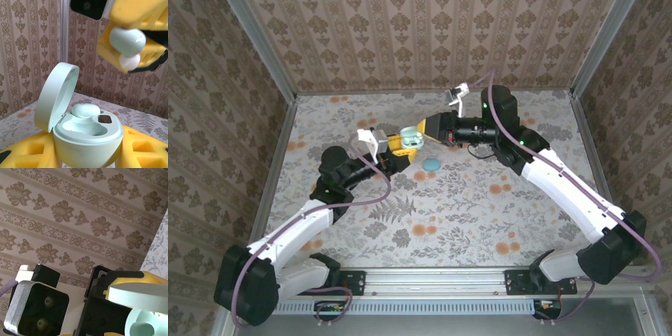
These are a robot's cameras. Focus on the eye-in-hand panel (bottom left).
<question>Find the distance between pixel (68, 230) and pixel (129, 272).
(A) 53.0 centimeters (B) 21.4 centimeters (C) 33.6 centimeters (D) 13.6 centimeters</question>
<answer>(A)</answer>
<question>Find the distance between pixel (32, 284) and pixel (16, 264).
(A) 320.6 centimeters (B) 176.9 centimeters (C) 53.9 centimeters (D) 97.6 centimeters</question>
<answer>(C)</answer>
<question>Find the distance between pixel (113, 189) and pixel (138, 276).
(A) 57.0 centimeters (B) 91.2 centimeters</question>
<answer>(A)</answer>
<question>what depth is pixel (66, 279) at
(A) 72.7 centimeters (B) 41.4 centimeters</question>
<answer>(A)</answer>
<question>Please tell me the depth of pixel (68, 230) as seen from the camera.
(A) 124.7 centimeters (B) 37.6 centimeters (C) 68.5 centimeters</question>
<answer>(C)</answer>
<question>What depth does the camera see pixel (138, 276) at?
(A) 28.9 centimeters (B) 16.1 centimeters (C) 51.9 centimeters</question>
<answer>(B)</answer>
